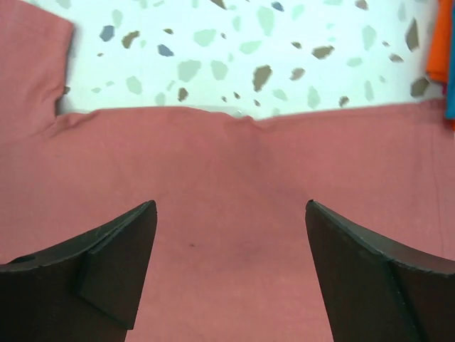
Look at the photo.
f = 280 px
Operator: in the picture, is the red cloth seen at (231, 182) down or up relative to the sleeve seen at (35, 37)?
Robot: down
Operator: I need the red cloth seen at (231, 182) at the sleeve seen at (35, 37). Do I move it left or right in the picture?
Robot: left
